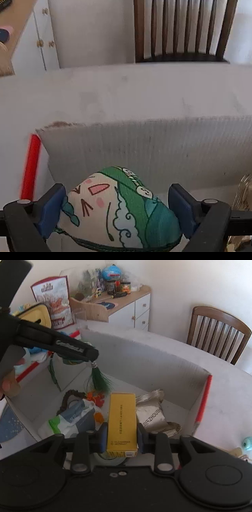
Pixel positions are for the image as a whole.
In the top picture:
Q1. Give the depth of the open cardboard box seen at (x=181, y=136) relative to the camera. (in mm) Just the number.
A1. 215

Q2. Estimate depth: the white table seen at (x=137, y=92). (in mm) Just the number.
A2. 396

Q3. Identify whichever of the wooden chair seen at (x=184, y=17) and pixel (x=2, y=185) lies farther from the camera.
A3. wooden chair seen at (x=184, y=17)

